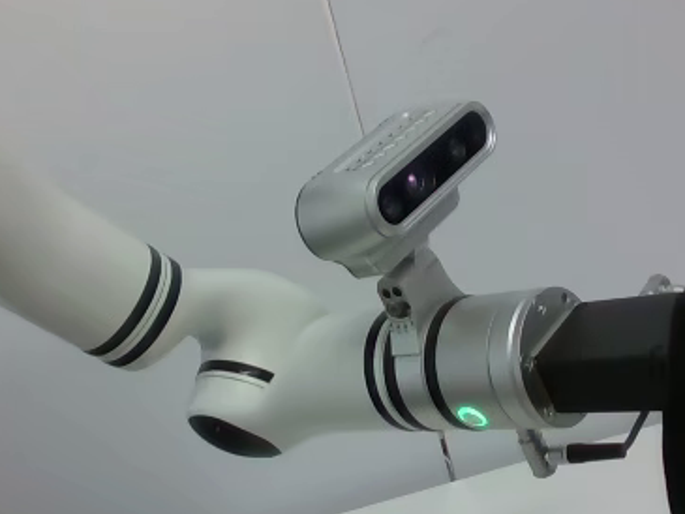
distance from camera to the point at (312, 492)	84.9 centimeters
greater camera distance (the point at (586, 368), the point at (8, 267))	The point at (8, 267)
the point at (299, 156) camera distance	81.4 centimeters
depth reading for the point at (644, 81)	82.4 centimeters
the point at (89, 377) camera range	82.8 centimeters
the point at (2, 10) depth (from camera)	79.1 centimeters
